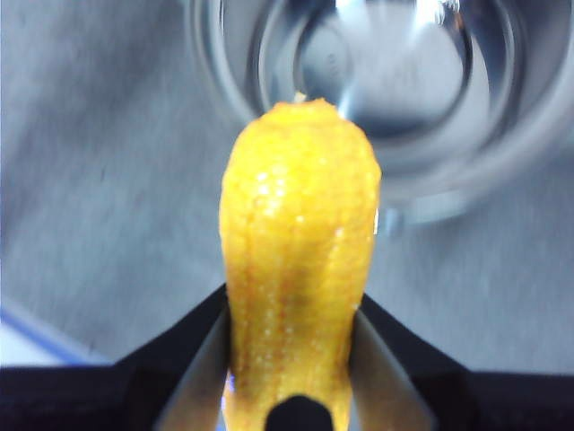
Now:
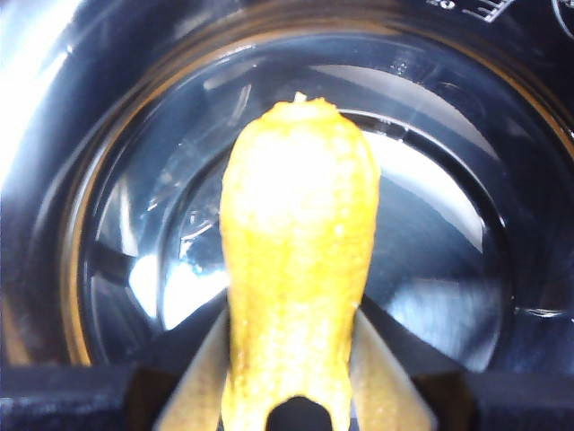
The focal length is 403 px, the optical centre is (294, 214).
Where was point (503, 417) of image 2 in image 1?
on the gripper
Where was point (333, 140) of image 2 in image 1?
moved
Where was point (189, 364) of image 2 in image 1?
on the gripper
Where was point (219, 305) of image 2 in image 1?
on the gripper
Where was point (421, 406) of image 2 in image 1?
on the gripper
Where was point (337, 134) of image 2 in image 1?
moved
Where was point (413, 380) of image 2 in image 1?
on the gripper
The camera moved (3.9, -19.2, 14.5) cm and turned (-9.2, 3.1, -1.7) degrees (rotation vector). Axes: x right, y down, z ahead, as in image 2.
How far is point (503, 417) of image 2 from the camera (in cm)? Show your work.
Same point in image 1: it moves with the camera, so can't triangulate
Depth: about 5.4 cm
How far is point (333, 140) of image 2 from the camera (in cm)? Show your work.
Same point in image 1: it moved, so can't triangulate
Depth: about 9.4 cm
